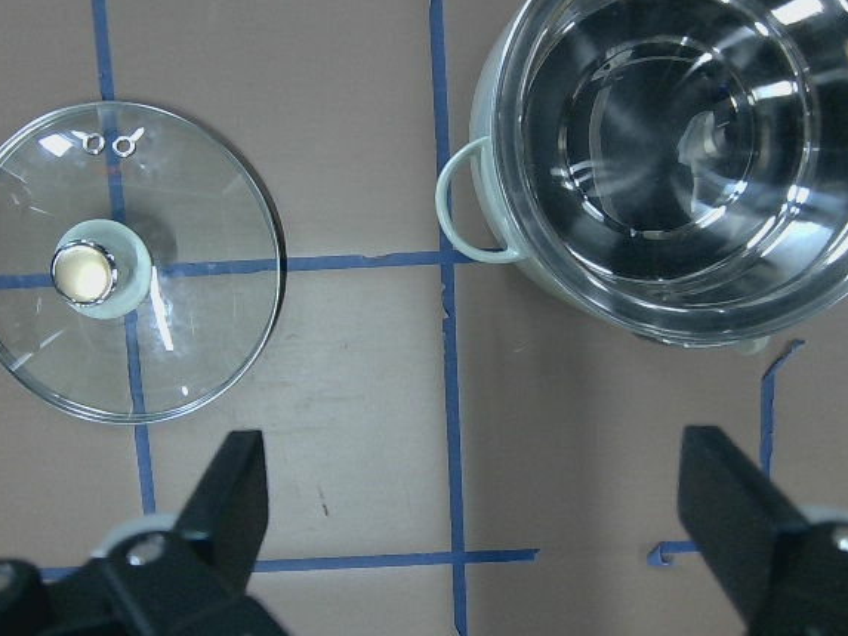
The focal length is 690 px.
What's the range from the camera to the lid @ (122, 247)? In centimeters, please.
46.5
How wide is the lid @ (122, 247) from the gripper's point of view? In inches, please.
9.3
